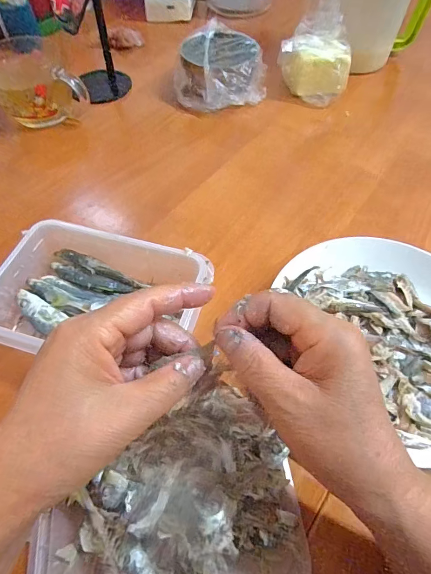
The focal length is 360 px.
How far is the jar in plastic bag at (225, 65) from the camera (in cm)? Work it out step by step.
Opposite edges: (214, 18), (214, 112)
Physical size ≈ 14.4 cm
Apparent size = 112 − 18 = 94 px
Distance from the camera = focal length × physical size / apparent size = 360 × 14.4 / 94 = 55.1 cm
